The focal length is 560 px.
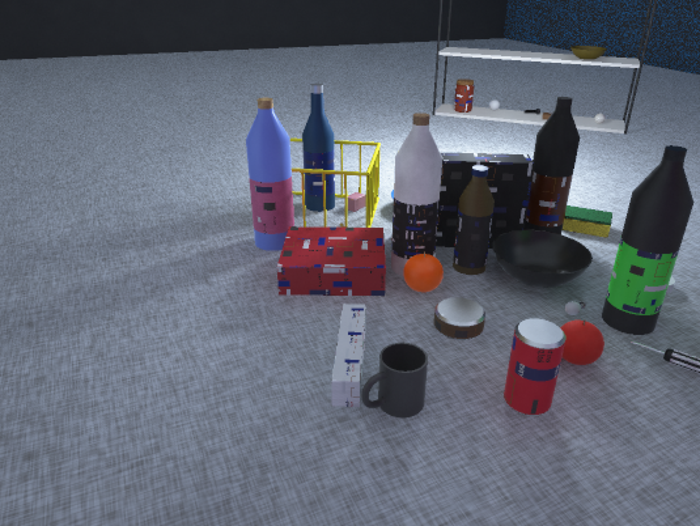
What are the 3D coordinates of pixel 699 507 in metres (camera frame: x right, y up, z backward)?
(0.404, -0.282, -0.631)

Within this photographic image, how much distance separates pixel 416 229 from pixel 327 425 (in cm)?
44.0

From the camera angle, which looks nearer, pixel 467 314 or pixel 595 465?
pixel 595 465

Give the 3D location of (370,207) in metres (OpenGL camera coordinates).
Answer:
(0.050, 0.132, -1.320)

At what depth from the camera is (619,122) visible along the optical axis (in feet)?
7.05

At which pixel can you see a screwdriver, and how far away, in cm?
[687,361], 83.7 cm

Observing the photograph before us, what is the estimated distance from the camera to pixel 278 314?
98.5cm

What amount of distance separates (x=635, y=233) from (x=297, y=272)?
0.57 metres

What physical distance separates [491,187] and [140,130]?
142.7cm

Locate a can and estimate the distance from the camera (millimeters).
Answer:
(459, 318), 910 millimeters

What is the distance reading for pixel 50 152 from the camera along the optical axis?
5.929 ft

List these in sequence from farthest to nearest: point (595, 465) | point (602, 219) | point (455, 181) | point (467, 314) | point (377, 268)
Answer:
point (602, 219) > point (455, 181) > point (377, 268) > point (467, 314) > point (595, 465)

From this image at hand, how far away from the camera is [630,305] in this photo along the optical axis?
907 mm

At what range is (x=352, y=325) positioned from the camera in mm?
875

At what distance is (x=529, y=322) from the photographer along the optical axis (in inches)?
29.39

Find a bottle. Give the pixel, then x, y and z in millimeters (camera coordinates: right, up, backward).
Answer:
[474,224], at (238, 74, -1055)

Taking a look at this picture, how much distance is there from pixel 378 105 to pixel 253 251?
56.74 inches

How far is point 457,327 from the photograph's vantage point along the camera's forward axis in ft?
2.96

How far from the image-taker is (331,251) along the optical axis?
41.94 inches

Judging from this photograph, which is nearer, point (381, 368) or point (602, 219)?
point (381, 368)
